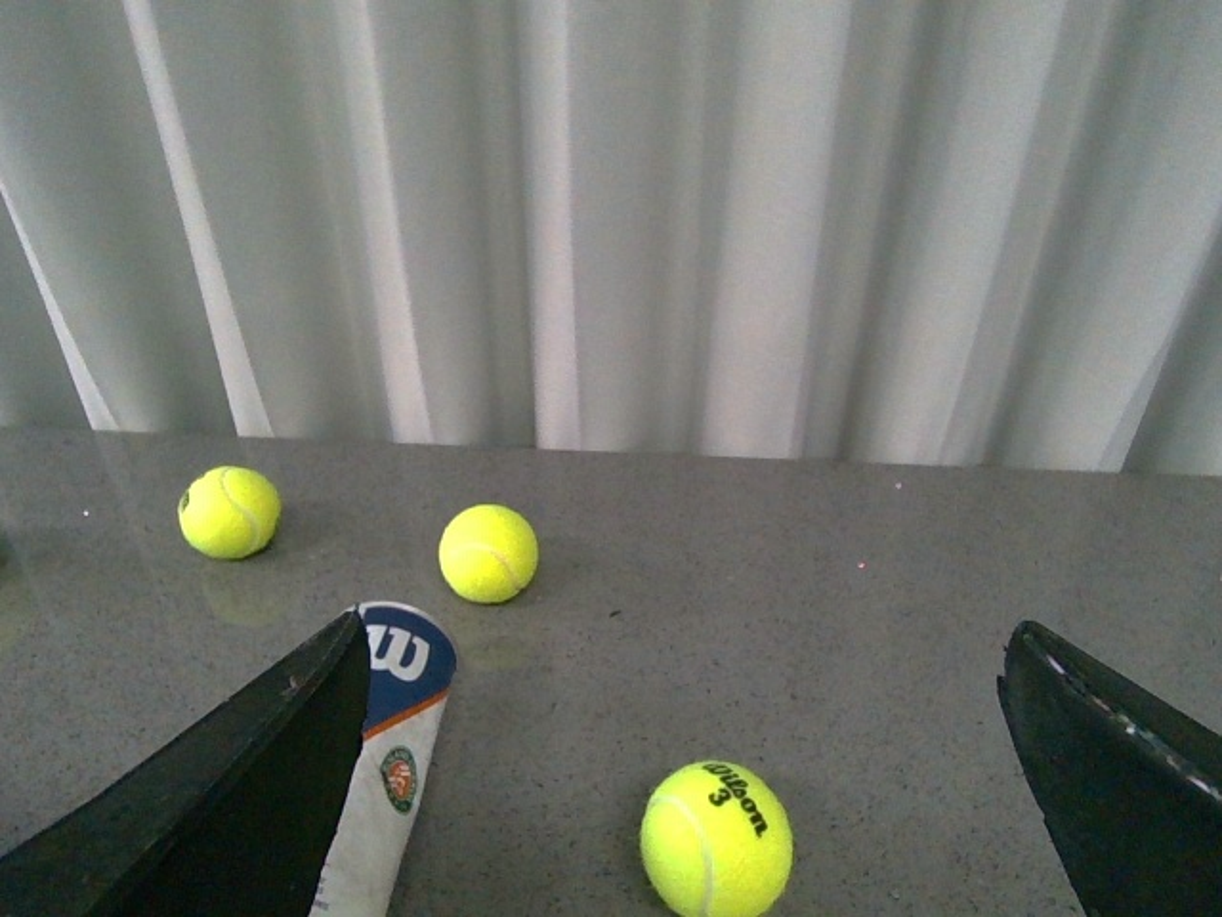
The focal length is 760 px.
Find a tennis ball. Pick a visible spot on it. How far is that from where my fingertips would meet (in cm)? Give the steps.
Where the fingertips would meet: at (671, 638), depth ≈ 10.0 cm
Tennis ball: at (716, 837), depth ≈ 31.4 cm
Forward = object depth − fingertip depth = 31.4 − 10.0 = 21.4 cm
Right of the fingertips ≈ 3.6 cm
Down from the fingertips ≈ 13.1 cm
Distance = √(forward² + right² + down²) = √(21.4² + 3.6² + 13.1²) = 25.3 cm
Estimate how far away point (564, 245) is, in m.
0.623
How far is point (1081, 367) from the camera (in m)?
0.675
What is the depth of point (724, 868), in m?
0.309
